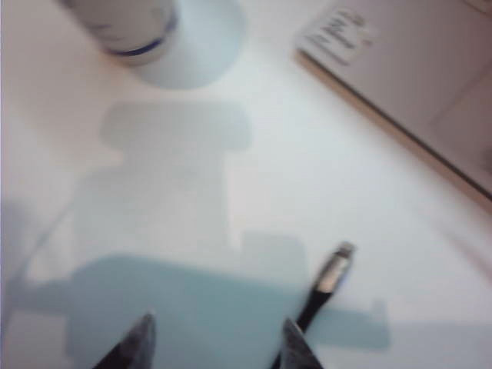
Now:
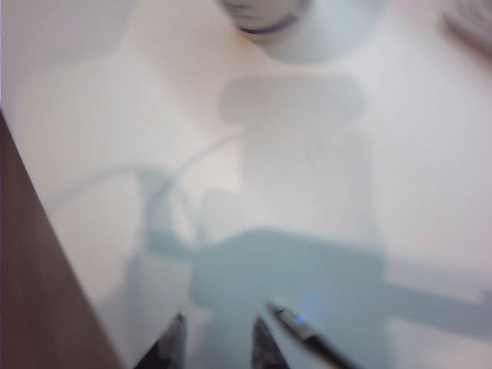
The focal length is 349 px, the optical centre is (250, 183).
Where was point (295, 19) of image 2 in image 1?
[162, 40]
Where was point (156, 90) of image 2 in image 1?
[10, 115]
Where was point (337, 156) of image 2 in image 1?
[215, 176]
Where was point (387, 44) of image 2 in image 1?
[252, 69]
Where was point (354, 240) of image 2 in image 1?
[236, 257]
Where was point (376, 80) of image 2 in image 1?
[245, 102]
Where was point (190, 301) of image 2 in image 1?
[62, 353]
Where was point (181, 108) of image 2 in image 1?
[41, 133]
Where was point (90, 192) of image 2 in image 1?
out of view
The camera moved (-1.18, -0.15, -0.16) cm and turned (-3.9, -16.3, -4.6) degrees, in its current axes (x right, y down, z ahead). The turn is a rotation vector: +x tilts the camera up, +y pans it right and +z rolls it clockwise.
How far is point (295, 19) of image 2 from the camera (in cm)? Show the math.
Match in image 1: (162, 40)
Lens distortion: small
Without the rotation = (162, 40) rotated by (3.9, 16.3, 4.6) degrees = (275, 13)
Disparity in x = 275 − 295 = -20 px
Pixels from centre = 275 − 250 = 25 px
Depth = (focal length × move right − pixels from centre × move ahead) ÷ disparity = (349 × (-1.18) − 25 × (-0.16)) ÷ (-20) = (-411.82 − (-4)) ÷ (-20) = -407.82 ÷ (-20) = 20.4 cm
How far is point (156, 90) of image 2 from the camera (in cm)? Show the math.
Match in image 1: (10, 115)
Lens distortion: small
Without the rotation = (10, 115) rotated by (3.9, 16.3, 4.6) degrees = (139, 87)
Disparity in x = 139 − 156 = -17 px
Pixels from centre = 139 − 250 = -111 px
Depth = (focal length × move right − pixels from centre × move ahead) ÷ disparity = (349 × (-1.18) − (-111) × (-0.16)) ÷ (-17) = (-411.82 − 17.76) ÷ (-17) = -429.58 ÷ (-17) = 25.3 cm
